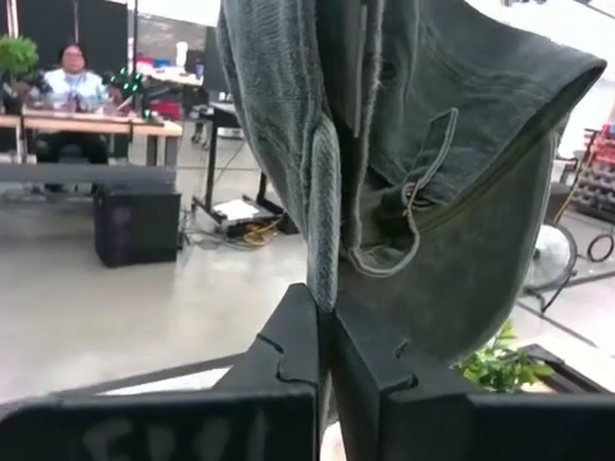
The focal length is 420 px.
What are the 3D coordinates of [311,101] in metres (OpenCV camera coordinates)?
(0.001, -0.028, 0.090)

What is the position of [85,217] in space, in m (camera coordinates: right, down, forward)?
(-1.771, -0.108, 3.207)

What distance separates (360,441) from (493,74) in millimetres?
129

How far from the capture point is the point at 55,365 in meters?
1.735

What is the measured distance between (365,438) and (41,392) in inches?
76.83

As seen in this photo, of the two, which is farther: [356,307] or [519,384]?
[519,384]

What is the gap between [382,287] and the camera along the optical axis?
13.3 cm

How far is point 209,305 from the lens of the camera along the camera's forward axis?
236.9 centimetres

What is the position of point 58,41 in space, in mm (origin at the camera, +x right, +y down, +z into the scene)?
(-2256, -1710, 3628)

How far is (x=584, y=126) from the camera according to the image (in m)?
4.704

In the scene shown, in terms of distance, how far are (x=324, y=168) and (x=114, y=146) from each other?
3.237 metres

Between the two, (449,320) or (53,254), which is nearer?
(449,320)

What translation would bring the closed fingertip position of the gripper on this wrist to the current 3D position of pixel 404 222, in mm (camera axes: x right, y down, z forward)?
(25, -23, 22)

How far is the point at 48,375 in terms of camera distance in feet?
5.494

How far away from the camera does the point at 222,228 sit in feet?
10.933

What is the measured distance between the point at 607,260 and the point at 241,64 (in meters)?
4.816

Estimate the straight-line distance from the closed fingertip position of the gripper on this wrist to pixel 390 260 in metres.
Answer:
0.030

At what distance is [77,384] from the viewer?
1.658 meters

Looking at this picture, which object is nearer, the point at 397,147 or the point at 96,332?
the point at 397,147

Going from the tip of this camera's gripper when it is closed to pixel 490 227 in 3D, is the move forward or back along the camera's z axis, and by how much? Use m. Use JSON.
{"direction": "forward", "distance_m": 0.037}

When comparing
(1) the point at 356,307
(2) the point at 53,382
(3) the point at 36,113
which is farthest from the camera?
(3) the point at 36,113

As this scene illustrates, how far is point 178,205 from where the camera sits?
2.682 metres

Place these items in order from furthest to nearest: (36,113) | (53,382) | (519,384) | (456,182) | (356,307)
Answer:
(36,113), (53,382), (519,384), (456,182), (356,307)

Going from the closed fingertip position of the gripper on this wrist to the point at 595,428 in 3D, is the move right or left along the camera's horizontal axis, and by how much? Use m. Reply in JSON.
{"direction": "right", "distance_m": 0.021}

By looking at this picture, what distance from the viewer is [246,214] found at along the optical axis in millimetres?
3425

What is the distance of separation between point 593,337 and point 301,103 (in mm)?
3239

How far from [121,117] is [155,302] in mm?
1368
